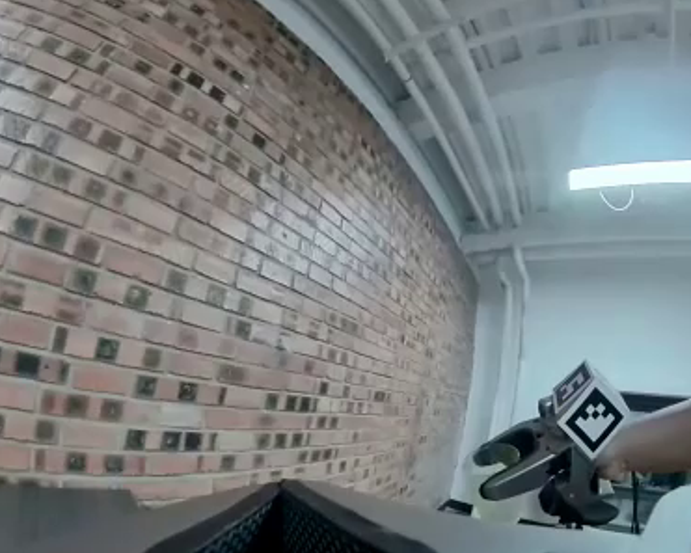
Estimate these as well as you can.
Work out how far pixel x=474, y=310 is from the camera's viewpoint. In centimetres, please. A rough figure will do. The camera is 286 centimetres from pixel x=474, y=310.
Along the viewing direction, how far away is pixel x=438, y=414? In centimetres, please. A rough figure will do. Approximately 190 centimetres.
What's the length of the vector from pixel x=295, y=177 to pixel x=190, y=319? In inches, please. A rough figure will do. My estimate is 22 inches.
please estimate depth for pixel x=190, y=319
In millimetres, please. The depth is 567 millimetres.
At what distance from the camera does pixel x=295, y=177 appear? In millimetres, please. Pixel x=295, y=177 sits about 909 millimetres away.
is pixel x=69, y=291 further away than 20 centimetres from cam Yes
